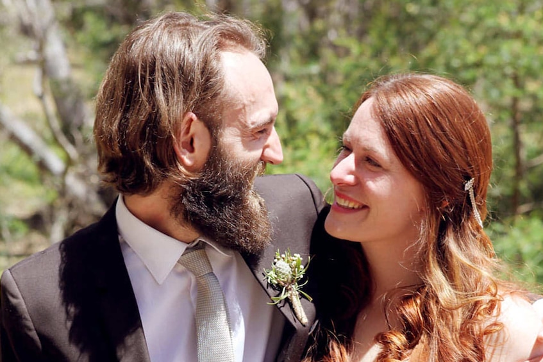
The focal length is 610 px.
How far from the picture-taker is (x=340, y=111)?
573 cm

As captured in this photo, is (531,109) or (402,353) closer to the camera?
(402,353)

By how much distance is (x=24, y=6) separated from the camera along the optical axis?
7.22 meters

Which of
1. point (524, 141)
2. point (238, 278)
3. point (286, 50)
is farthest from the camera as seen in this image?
point (286, 50)

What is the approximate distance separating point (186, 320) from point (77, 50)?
771 centimetres

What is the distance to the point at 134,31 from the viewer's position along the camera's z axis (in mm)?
2756

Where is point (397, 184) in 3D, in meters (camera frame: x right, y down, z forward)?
(0.52, 0.01, 2.52)

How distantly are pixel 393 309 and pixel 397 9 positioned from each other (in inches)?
210

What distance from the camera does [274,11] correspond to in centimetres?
864

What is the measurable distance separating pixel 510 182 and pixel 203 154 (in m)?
5.06

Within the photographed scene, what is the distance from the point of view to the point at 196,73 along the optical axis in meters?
2.63

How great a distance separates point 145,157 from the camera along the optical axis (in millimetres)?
2652

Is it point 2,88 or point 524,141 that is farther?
point 2,88

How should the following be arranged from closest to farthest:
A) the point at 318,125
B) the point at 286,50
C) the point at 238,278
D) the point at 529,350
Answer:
the point at 529,350, the point at 238,278, the point at 318,125, the point at 286,50

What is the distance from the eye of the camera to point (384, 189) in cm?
252

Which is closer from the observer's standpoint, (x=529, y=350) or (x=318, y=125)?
(x=529, y=350)

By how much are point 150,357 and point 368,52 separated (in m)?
4.40

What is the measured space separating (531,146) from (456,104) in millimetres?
4959

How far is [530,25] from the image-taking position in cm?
556

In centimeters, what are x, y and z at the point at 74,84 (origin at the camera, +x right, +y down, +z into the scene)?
(-244, -119, 762)

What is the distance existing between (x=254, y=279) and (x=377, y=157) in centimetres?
82

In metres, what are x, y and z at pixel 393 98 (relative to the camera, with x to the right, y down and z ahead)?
(0.51, -0.34, 2.55)

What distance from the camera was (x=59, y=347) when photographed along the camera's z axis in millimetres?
2397
